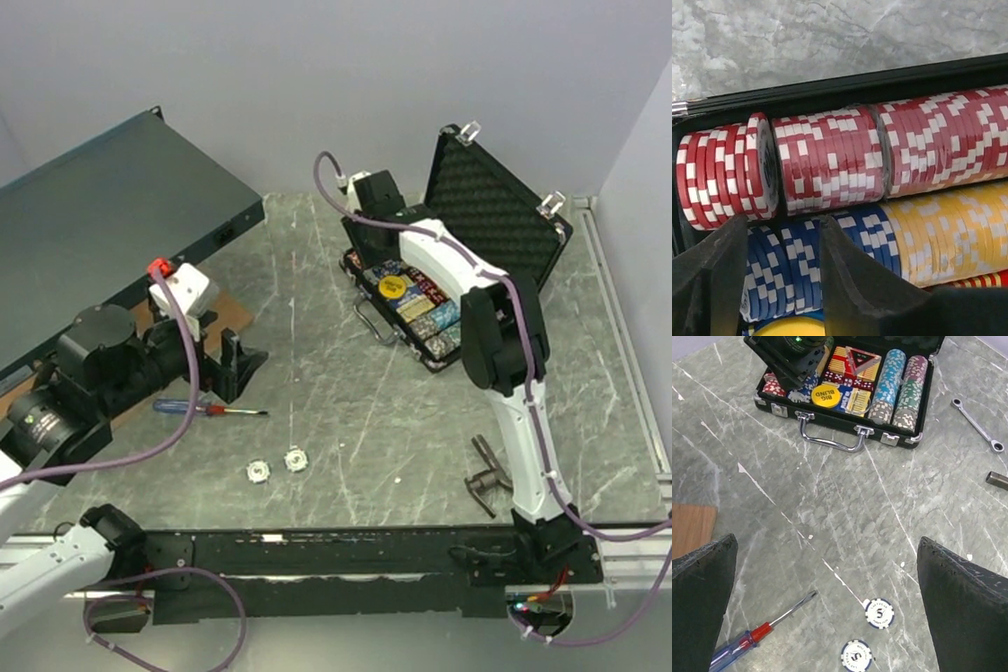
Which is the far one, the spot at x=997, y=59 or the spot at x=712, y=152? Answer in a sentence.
The spot at x=997, y=59 is more distant.
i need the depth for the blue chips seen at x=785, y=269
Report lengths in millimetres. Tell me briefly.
Around 150 mm.
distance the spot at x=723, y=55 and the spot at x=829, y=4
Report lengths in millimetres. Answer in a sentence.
The distance is about 54 mm.
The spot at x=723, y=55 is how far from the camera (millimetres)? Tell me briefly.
Close to 171 mm.
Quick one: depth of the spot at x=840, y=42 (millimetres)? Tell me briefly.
Roughly 184 mm from the viewpoint.
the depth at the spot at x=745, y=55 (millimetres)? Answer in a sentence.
It's about 174 mm away.
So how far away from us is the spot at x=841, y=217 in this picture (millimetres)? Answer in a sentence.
I'd say 164 mm.
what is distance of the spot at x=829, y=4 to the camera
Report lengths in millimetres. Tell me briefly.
Roughly 179 mm.
